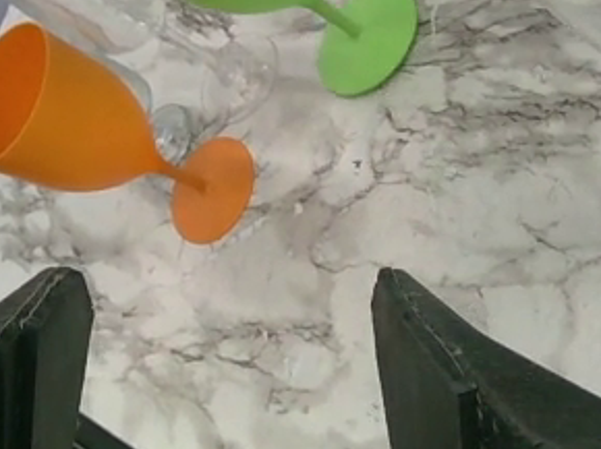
For this image, determine the depth of point (90,152). Measure in inches. A rough figure will do. Say it as you would aloud.
seventeen inches
What is the distance between the camera and point (477,319) (inches)? A rough figure will do. Say it as you would aloud.
sixteen inches
Point (313,249) is how far from the camera (inches)? A rough figure will do. Say it as you would aloud.
nineteen inches
If you measured straight from point (313,249) to point (506,166) with a ruler, what would you get (inches)? A rough figure will do. Say it as you would aloud.
five inches
Which of point (88,261) and point (595,79) is the camera farther from?
point (88,261)
Is point (237,230) nearer the camera than point (506,166) is?
nope
